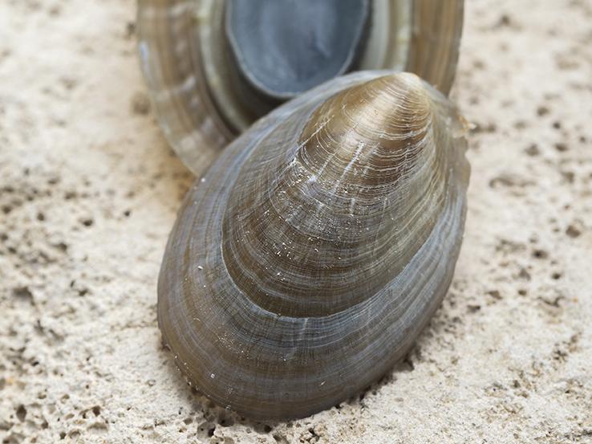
The shell near (x=317, y=245) — depth? Round it. -> 11cm.
How far away does the point at (x=390, y=173) sit from the point where this was shot? Round it. -> 11cm.
Distance of the point at (x=395, y=231) from the lens? Round it. -> 11cm.
From the camera, how far is the point at (x=257, y=299)? Round it. -> 11cm.
Camera distance of the point at (x=434, y=132)? Round it. -> 12cm.
